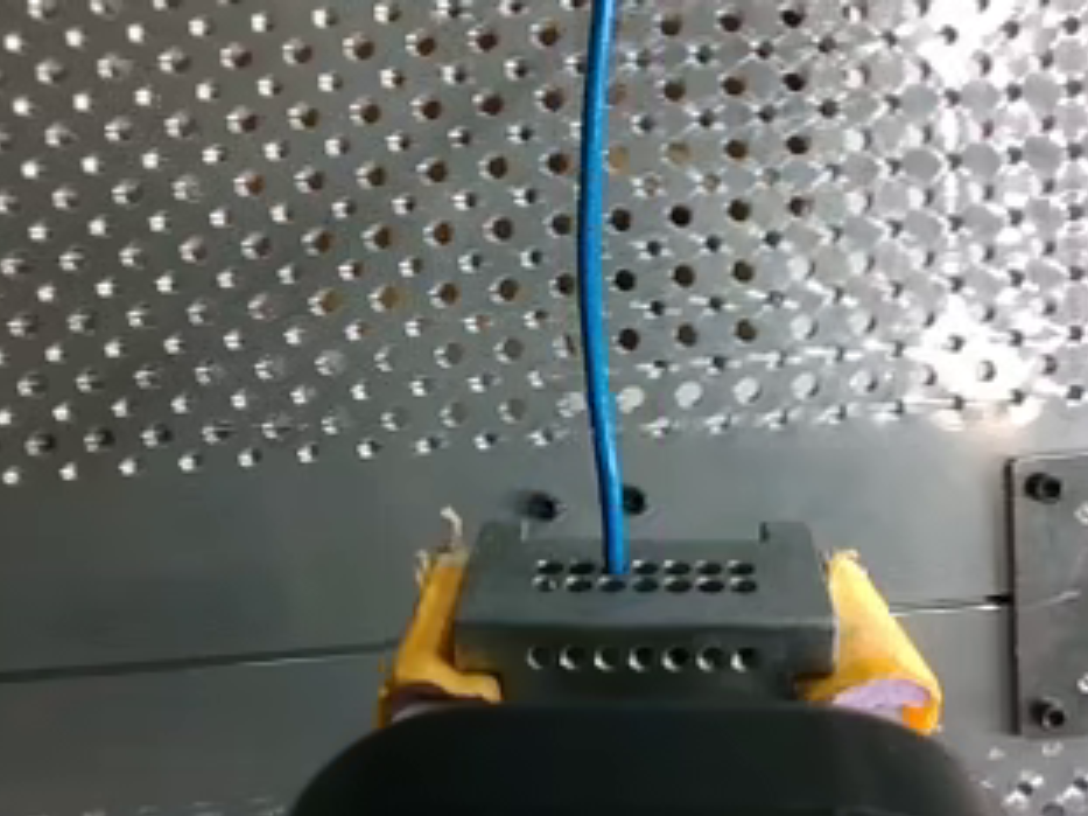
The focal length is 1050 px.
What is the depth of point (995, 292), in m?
0.354
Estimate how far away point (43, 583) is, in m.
0.363
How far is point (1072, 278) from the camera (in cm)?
35.4
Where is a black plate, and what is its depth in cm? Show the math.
Pixel: (1086, 586)
Edge pixels: (1084, 453), (1084, 733)
Size in pixels = 733 − 453 = 280 px
Real size ≈ 9.8 cm
Depth = focal length × real size / size in pixels = 1050 × 9.8 / 280 = 36.8 cm
